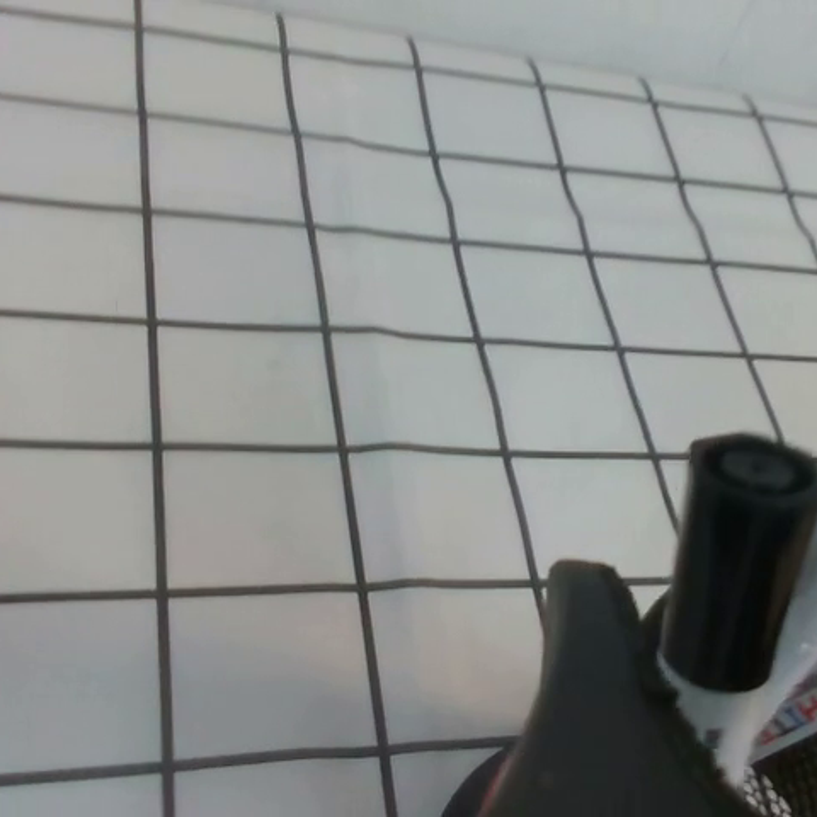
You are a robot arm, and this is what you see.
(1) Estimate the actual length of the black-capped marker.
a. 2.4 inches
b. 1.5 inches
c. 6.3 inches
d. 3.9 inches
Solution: b
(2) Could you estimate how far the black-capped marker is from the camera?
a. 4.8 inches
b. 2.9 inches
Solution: a
